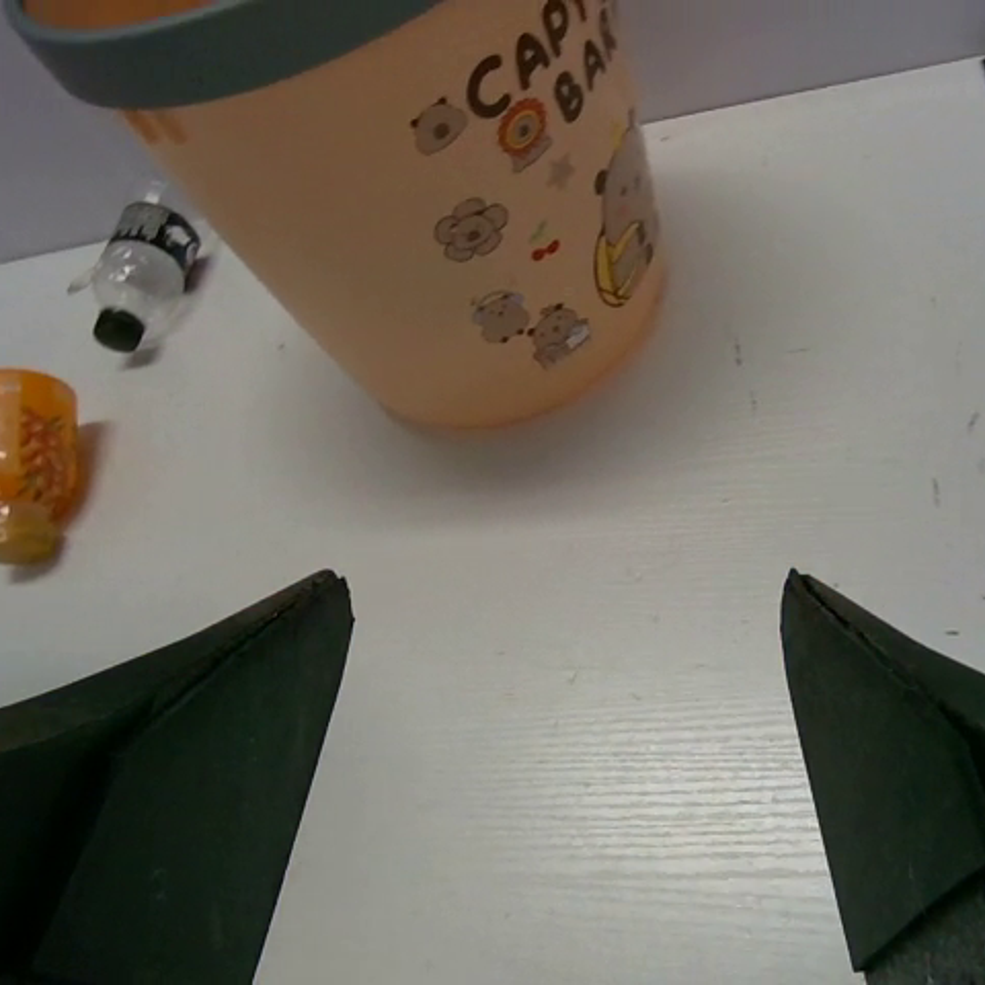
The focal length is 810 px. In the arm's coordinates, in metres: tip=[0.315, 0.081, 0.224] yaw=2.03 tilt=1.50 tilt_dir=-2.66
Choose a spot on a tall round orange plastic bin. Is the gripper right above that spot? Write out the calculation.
Tall round orange plastic bin: at (421, 169)
Spot straight below the gripper: (732, 839)
Gap right in the picture ~ -0.074 m
Gap up in the picture ~ 0.212 m
Picture right, in the arm's axes = (cos(yaw), sin(yaw)) = (cos(2.03), sin(2.03)) = (-0.443, 0.896)
Picture up, in the arm's axes = (-sin(yaw), cos(yaw)) = (-0.896, -0.443)
Move = gap right * picture right + gap up * picture up = -0.074 * (-0.443, 0.896) + 0.212 * (-0.896, -0.443) = (-0.157, -0.160) m
Target = tip + move = (0.315, 0.081) + (-0.157, -0.160) = (0.158, -0.079) m
Distance to move = sqrt((-0.157)**2 + (-0.160)**2) = 0.224 m
Lined up (within 0.02 m)? 0.224 >= 0.02, so no
